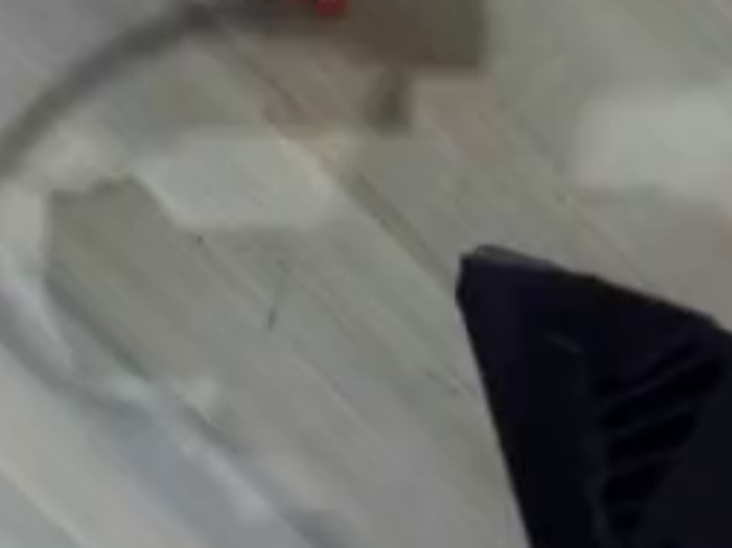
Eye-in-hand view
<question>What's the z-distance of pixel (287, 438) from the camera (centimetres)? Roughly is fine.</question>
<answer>approximately 34 centimetres</answer>
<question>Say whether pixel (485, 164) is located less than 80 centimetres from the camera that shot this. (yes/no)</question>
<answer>yes</answer>
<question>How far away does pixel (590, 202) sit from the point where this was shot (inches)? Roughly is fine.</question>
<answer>approximately 13 inches</answer>
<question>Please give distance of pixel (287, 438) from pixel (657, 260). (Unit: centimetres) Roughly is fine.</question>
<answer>approximately 12 centimetres</answer>
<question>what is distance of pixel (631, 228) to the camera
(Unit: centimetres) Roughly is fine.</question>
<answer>approximately 33 centimetres</answer>
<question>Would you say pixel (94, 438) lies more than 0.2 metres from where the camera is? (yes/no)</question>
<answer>yes</answer>
